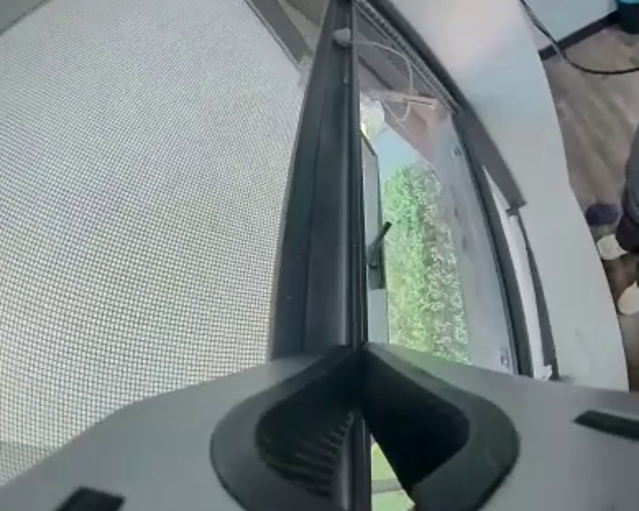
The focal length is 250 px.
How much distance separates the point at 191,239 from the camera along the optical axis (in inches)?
10.42

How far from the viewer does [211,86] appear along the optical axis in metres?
0.298

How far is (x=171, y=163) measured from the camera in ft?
0.822

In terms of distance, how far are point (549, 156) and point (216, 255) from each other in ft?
3.913

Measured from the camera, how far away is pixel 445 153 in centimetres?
60.1

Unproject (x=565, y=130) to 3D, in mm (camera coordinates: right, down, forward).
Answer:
(1408, -687, 889)

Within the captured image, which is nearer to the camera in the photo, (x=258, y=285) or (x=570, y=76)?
(x=258, y=285)

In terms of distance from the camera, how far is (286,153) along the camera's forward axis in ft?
1.387

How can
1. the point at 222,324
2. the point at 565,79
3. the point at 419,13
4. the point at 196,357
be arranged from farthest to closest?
the point at 565,79 → the point at 419,13 → the point at 222,324 → the point at 196,357

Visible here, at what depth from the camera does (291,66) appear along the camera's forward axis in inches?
18.67

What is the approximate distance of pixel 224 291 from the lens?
287 mm

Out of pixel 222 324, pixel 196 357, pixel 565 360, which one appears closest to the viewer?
pixel 196 357

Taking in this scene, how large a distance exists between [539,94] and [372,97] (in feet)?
1.774

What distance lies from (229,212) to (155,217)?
9.5cm

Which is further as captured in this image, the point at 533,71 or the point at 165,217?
the point at 533,71

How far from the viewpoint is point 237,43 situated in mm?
340

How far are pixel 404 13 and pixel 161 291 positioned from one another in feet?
2.260

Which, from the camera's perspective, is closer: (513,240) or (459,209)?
(459,209)

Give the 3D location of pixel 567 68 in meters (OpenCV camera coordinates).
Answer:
(1.609, -1.202, 0.846)

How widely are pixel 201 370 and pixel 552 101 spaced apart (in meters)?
1.053

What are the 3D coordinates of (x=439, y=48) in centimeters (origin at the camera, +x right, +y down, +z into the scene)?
(28.8, -51.8, 44.4)

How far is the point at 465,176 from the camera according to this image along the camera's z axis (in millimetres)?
526

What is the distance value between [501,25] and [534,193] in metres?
0.917
